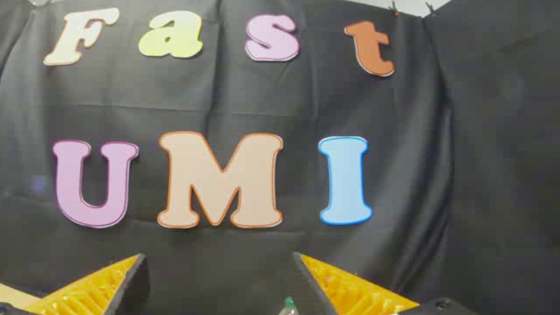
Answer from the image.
**Question:** Work out how far the spot at pixel column 56, row 238 is from the spot at pixel column 395, row 208.
[A] 65.0 cm [B] 109.9 cm
**Answer:** B

**Question:** Work out how far the spot at pixel column 456, row 66 is from the spot at pixel column 99, row 292.
[A] 74.3 cm [B] 356.7 cm [C] 125.4 cm [D] 211.5 cm
**Answer:** C

**Question:** Work out how far the spot at pixel column 297, row 167 is from the spot at pixel column 379, row 96.
[A] 42.8 cm [B] 111.0 cm [C] 68.9 cm
**Answer:** A

**Question:** is the spot at pixel column 297, row 167 nearer to camera compared to the spot at pixel column 329, row 16
[A] No [B] Yes
**Answer:** B

